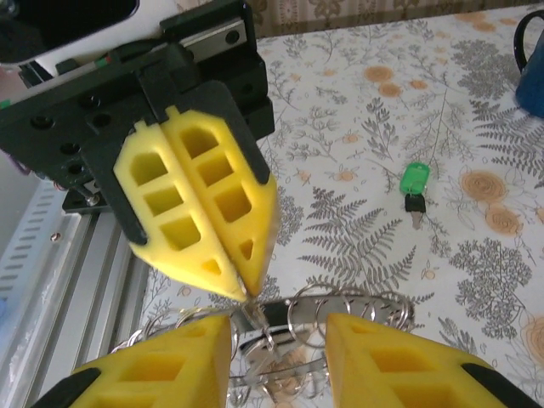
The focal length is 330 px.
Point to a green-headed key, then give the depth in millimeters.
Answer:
[415, 185], 317 millimeters

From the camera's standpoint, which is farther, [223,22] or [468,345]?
[468,345]

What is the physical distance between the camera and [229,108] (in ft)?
0.368

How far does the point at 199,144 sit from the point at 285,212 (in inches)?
8.48

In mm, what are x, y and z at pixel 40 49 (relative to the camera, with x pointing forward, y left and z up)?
(99, 71, 47)

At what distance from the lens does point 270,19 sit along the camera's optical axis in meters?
0.601

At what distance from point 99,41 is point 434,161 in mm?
323

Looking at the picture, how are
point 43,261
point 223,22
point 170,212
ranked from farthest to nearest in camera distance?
point 43,261
point 223,22
point 170,212

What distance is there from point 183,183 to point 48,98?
53 millimetres

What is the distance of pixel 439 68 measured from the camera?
1.459 feet

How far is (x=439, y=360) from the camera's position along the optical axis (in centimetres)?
6.4

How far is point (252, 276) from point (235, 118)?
5.2 centimetres

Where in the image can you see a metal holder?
(365, 314)

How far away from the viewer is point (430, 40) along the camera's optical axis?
1.611 ft

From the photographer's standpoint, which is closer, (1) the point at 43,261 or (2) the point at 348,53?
(1) the point at 43,261

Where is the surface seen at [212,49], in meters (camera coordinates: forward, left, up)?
(0.132, 0.025, 0.062)

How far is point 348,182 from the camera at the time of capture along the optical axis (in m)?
0.339

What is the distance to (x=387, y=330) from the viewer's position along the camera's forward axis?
0.077m

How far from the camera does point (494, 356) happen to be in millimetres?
228
